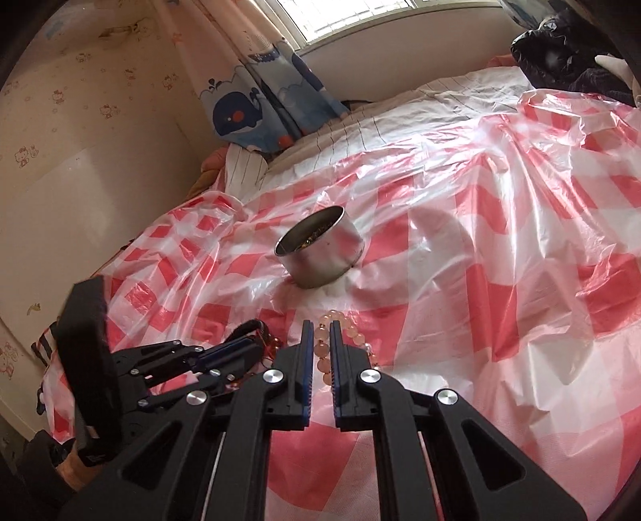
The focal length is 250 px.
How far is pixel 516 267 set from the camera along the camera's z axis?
0.139m

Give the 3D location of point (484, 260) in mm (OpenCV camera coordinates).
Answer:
(111, -6, 143)

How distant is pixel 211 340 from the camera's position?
0.278 m

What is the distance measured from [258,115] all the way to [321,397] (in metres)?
1.079

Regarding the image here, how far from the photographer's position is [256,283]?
0.311 metres

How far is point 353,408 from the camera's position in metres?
0.068

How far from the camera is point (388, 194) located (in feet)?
1.054

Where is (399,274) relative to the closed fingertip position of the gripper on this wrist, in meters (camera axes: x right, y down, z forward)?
(0.065, -0.032, 0.075)

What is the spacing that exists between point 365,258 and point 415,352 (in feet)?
0.416

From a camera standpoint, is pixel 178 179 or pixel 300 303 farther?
pixel 178 179

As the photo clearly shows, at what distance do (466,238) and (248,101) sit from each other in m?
1.074

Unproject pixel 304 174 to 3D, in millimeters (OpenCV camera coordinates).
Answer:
(-52, -280, 686)

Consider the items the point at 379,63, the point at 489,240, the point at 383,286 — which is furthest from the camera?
the point at 379,63

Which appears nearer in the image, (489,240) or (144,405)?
(144,405)

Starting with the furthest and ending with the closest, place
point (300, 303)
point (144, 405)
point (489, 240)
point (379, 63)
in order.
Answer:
point (379, 63) → point (300, 303) → point (489, 240) → point (144, 405)

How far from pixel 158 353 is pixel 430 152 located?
0.464 m

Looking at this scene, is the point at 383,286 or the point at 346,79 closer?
the point at 383,286

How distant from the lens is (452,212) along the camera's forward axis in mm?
197

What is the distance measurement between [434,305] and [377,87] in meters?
1.071

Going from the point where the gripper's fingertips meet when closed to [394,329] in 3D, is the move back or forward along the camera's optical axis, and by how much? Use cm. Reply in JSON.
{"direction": "forward", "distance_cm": 4.7}

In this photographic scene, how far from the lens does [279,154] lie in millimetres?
955

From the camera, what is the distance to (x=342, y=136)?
0.746 m

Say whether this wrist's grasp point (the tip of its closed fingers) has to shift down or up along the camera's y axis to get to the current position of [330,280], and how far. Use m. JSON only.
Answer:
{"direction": "up", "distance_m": 0.025}

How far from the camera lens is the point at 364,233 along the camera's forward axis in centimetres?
29.2

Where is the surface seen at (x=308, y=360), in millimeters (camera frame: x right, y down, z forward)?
(-5, 36, 92)

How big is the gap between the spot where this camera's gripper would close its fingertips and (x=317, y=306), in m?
0.107

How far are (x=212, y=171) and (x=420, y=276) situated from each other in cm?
95.1
